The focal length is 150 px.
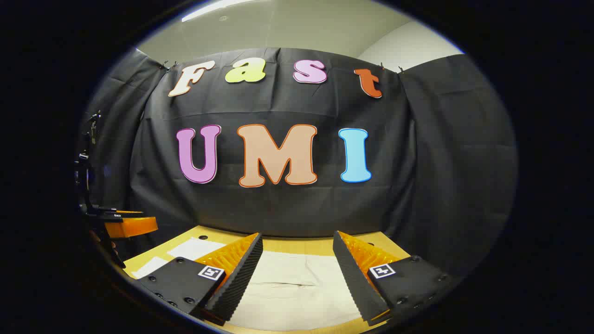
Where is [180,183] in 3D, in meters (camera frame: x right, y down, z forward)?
(-0.566, 0.066, 0.549)

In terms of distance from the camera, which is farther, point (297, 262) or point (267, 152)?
point (267, 152)

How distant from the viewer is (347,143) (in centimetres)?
64.6

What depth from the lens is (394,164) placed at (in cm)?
67.0

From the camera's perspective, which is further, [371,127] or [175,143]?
[371,127]

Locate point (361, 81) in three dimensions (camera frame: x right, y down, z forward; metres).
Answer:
(0.385, -0.613, 0.675)

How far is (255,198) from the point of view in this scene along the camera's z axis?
605mm

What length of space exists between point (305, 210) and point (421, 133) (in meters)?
0.86

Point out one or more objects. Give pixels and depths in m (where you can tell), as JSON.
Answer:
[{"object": "black cloth booth wall", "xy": [441, 162]}, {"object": "table", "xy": [297, 245], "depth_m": 0.583}]

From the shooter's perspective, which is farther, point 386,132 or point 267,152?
point 386,132

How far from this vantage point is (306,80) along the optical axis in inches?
24.79

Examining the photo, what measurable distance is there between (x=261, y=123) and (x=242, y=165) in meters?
0.21

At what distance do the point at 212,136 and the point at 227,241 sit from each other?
1.802ft

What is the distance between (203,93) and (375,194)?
105.6cm

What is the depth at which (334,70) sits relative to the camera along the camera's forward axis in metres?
0.65

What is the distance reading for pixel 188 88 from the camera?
1.738 feet

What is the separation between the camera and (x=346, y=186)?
0.64 meters

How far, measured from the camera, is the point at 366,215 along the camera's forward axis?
2.167 feet
